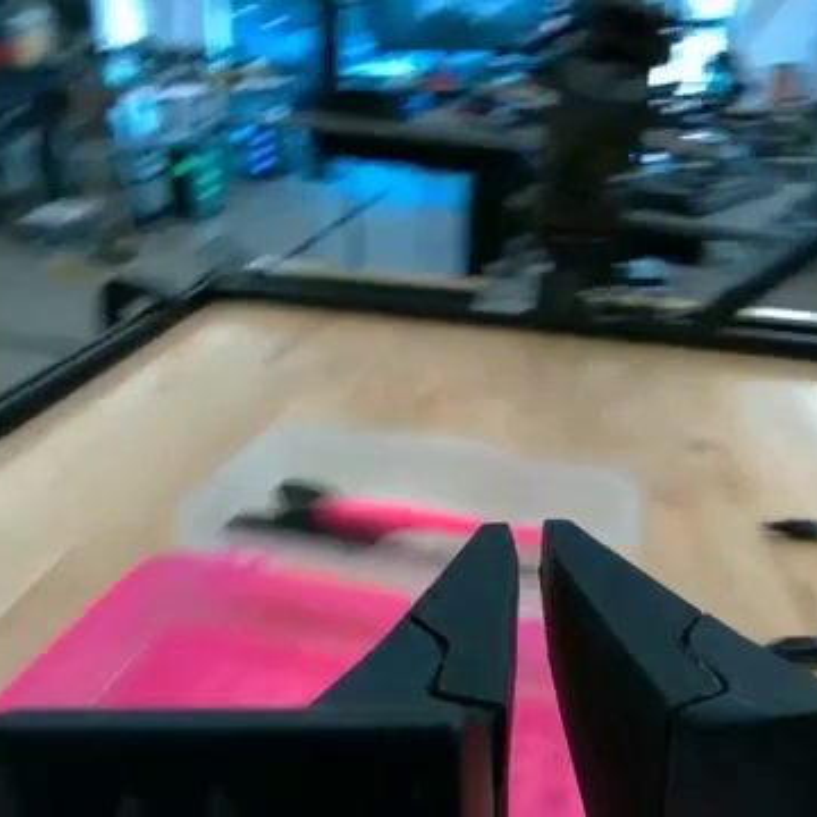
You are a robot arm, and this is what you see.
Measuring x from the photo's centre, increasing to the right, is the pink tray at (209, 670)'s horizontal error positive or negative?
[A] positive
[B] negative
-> B
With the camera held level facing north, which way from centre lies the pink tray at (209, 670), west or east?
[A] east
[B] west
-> B
